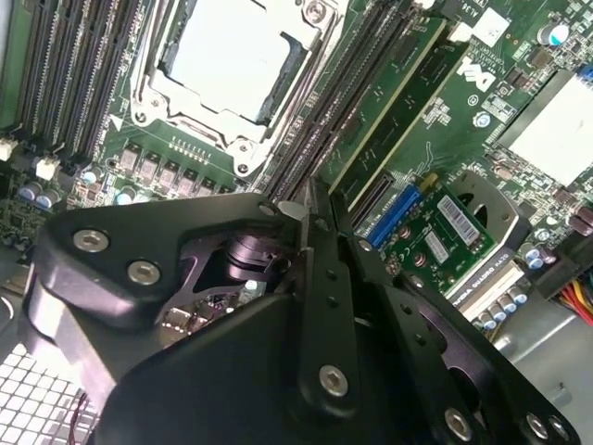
the surface at <387, 61> depth value: 0.166 m
depth reading for the surface at <526, 339>: 0.237 m
foreground pick, the surface at <436, 335> vs the surface at <31, 160>: the surface at <436, 335>
measured depth of the surface at <282, 206>: 0.134 m
the surface at <165, 163> camera distance: 0.191 m
